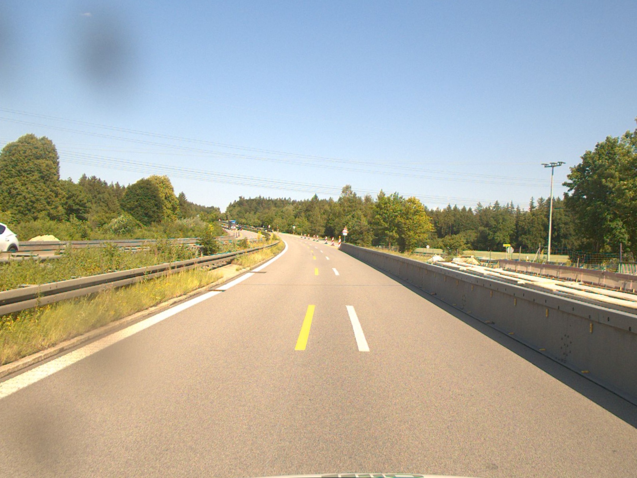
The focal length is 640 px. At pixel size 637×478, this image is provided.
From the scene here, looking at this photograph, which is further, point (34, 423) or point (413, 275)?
point (413, 275)

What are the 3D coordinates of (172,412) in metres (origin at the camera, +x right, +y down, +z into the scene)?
(-1.27, 1.44, 5.66)

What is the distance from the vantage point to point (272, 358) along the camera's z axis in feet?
27.2

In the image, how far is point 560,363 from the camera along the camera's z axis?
794 cm

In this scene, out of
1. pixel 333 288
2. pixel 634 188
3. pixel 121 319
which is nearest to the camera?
pixel 121 319

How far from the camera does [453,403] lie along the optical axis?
6003mm

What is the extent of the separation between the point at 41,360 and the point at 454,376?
492cm

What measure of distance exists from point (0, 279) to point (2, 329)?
3.65 ft

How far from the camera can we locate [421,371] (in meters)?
7.38

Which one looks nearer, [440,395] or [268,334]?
[440,395]

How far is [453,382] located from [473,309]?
6655mm

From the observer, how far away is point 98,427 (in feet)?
17.3

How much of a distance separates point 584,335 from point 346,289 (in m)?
11.9

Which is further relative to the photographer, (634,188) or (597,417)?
(634,188)

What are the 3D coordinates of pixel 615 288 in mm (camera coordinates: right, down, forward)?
(8695, 1389, 18564)

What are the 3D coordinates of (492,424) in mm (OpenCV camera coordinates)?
(1450, 1469, 5322)

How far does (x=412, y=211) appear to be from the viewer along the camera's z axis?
249ft

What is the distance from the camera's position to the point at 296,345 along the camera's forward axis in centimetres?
922

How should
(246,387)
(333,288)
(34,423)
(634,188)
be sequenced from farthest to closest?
(634,188) > (333,288) > (246,387) > (34,423)

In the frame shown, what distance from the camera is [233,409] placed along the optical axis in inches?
229

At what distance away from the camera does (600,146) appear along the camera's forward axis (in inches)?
2659

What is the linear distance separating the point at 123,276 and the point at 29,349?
518cm

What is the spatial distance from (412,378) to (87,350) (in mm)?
4451
